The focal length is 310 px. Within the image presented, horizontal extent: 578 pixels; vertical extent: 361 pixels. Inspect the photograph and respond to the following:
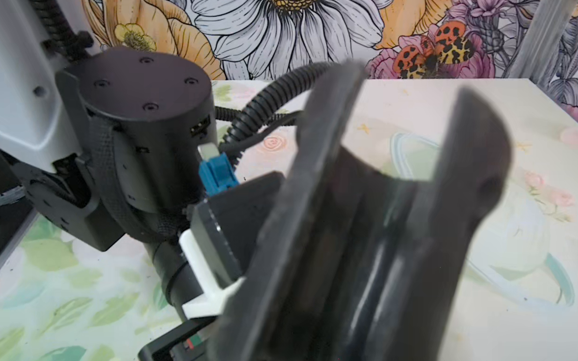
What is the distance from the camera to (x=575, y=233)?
0.972 feet

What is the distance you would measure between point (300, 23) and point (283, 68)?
0.251 feet

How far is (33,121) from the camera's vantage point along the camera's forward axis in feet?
0.60

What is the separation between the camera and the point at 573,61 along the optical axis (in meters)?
0.49

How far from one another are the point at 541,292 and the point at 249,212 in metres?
0.30

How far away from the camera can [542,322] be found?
23.1cm

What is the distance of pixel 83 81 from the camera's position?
6.75 inches

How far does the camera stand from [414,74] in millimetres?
617

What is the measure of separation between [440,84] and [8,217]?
0.62 m

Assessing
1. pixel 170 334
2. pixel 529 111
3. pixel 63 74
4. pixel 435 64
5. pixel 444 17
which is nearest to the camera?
pixel 170 334

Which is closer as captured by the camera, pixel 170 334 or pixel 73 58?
pixel 170 334

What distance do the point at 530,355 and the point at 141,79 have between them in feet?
1.04

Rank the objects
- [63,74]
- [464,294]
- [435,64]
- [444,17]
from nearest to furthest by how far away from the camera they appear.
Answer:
1. [63,74]
2. [464,294]
3. [444,17]
4. [435,64]

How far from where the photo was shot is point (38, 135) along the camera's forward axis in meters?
0.19

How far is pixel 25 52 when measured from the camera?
17.5 cm

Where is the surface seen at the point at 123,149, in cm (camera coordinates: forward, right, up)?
(16.2, -7.6, 1.2)

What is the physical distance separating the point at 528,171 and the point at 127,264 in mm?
476

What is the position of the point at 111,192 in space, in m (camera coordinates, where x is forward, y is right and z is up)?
(0.179, -0.091, -0.007)

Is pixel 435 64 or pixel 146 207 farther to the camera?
pixel 435 64

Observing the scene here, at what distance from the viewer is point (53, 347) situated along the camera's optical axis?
25.3cm

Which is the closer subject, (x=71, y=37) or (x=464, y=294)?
(x=71, y=37)

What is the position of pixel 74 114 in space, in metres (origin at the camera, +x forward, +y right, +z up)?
(0.185, -0.110, 0.030)

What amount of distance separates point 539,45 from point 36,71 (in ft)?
2.37
